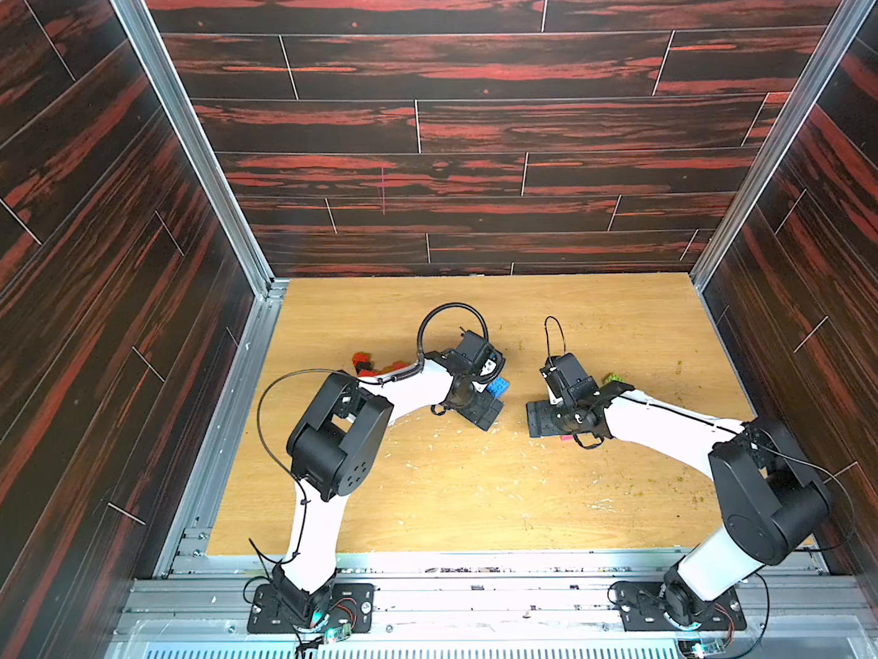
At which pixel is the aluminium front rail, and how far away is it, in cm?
(429, 605), 76.4 cm
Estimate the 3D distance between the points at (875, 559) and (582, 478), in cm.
47.0
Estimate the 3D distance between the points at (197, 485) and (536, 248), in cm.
94.5
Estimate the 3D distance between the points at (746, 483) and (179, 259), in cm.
99.7
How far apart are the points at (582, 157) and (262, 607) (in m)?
1.03
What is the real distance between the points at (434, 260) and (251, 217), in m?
0.46
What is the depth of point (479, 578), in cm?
80.7
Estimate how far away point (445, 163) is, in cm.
96.4
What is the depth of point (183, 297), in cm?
91.1
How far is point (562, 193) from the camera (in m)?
1.03
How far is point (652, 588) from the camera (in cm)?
76.5
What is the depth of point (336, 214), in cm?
108.1
